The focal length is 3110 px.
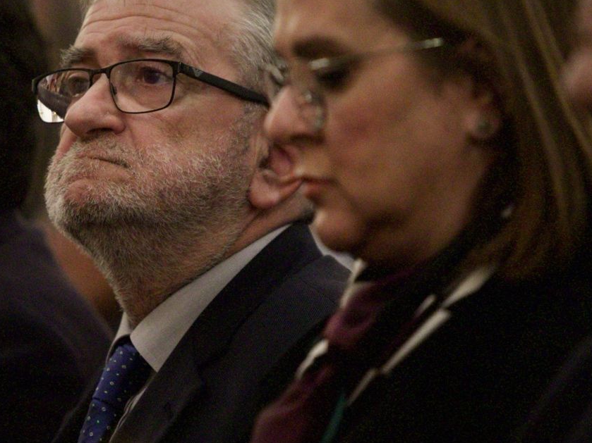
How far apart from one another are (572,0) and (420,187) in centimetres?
29

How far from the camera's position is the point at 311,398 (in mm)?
3672

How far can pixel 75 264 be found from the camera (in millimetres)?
8030

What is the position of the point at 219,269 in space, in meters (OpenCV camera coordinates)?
(-0.12, 0.08, 4.92)

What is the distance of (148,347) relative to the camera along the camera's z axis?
486cm

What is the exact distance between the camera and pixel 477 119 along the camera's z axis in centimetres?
367

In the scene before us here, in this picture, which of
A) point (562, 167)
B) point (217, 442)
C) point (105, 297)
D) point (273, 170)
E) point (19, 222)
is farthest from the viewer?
point (105, 297)

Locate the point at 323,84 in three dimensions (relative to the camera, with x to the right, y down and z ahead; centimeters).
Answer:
(3, -17, 376)

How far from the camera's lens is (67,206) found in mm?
4925

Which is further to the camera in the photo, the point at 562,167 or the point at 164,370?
the point at 164,370

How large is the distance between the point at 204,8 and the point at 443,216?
5.07 ft

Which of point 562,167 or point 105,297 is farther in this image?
point 105,297

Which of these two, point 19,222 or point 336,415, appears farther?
point 19,222

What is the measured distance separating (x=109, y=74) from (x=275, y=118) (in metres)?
1.27

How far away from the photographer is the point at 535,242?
3500mm

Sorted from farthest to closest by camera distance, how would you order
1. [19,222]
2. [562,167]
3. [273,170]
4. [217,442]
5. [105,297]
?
[105,297]
[19,222]
[273,170]
[217,442]
[562,167]

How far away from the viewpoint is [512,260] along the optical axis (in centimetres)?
349

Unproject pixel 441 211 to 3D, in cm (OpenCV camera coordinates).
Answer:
(17, -1, 369)

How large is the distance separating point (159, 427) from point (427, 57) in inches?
38.4

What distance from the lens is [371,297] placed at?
3.72 metres

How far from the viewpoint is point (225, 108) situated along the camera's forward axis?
16.6 feet

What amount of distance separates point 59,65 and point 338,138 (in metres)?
1.79

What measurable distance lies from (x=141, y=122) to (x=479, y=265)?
154 cm
